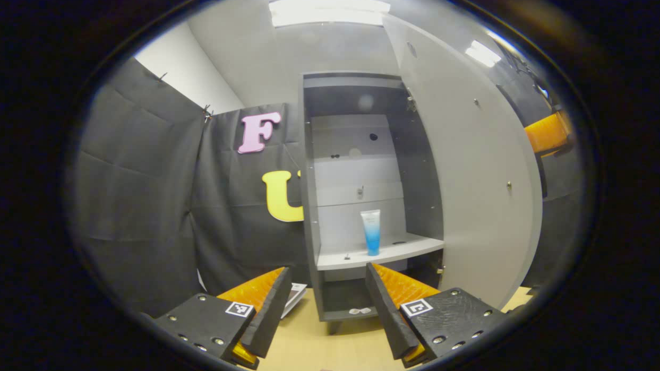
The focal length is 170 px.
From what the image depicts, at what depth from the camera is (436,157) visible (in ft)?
1.354

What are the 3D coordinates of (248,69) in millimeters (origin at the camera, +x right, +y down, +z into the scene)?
(-1125, -1842, 1614)

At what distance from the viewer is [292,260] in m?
0.862

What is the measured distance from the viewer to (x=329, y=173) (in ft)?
2.373

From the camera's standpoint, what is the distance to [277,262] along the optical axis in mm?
852

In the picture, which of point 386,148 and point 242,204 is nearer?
point 386,148

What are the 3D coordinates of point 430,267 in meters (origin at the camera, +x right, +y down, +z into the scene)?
(0.334, 0.305, 0.425)

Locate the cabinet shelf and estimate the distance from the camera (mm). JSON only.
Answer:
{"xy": [384, 255], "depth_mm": 404}

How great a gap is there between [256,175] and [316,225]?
652mm

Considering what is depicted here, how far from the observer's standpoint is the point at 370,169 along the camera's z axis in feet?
2.380

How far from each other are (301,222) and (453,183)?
2.533 feet

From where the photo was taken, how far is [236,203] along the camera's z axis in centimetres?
90.3

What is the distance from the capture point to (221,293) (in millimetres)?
744

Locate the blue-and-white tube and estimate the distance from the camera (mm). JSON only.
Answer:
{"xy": [370, 232], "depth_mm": 420}

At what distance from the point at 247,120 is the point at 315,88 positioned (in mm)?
815

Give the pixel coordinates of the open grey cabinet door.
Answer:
(476, 193)

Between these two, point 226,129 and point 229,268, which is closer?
point 229,268

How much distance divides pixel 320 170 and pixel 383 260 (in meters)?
0.489

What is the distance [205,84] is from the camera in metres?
1.256
